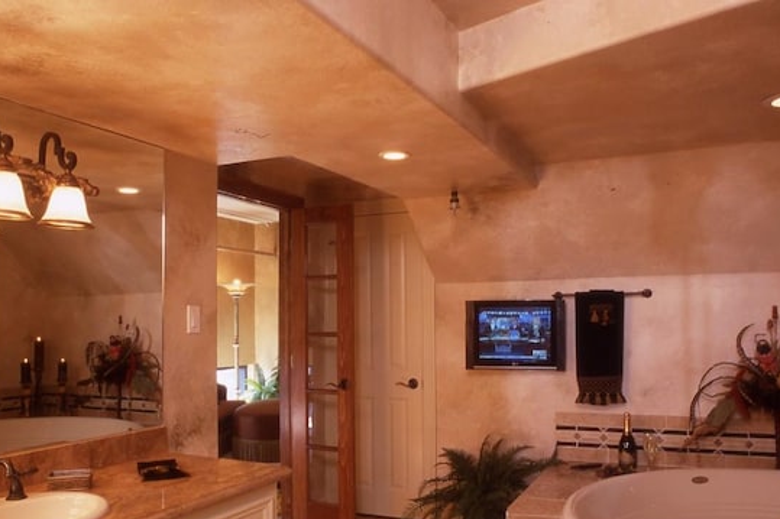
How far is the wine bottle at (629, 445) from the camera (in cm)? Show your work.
Opposite edges: (628, 412), (628, 471)
Real size ≈ 29.7 cm
Apparent size = 471 - 412 = 59 px
Focal length ≈ 650 px
Distance from the camera = focal length * real size / apparent size = 650 * 29.7 / 59 = 327.2 cm
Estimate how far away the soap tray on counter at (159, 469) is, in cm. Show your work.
Opposite edges: (140, 477), (187, 473)
Real size ≈ 15.7 cm
Apparent size = sqrt((187 - 140)^2 + (477 - 473)^2) = 47 px
Distance from the camera = focal length * real size / apparent size = 650 * 15.7 / 47 = 217.1 cm
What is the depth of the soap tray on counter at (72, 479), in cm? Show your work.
Opposite edges: (46, 479), (92, 479)
Real size ≈ 13.7 cm
Apparent size = 92 - 46 = 46 px
Distance from the camera = focal length * real size / apparent size = 650 * 13.7 / 46 = 193.6 cm
